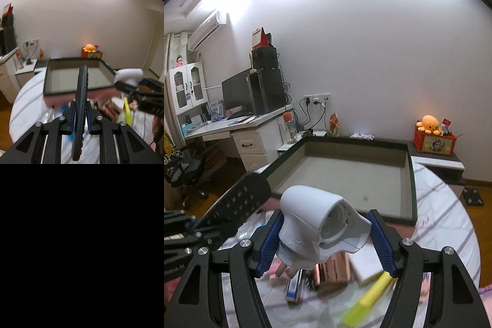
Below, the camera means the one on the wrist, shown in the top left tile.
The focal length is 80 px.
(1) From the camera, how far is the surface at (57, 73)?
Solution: 34.9 centimetres
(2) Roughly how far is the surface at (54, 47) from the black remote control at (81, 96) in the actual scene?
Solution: 124.5 centimetres
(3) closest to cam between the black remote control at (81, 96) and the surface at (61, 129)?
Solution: the surface at (61, 129)
